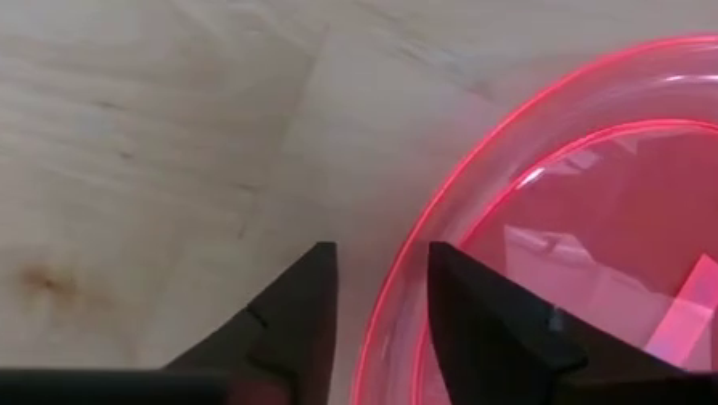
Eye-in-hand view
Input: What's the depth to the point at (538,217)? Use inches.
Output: 4.9
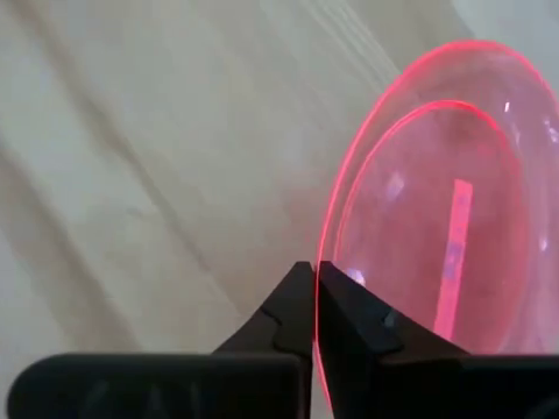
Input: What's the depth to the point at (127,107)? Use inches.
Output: 7.3
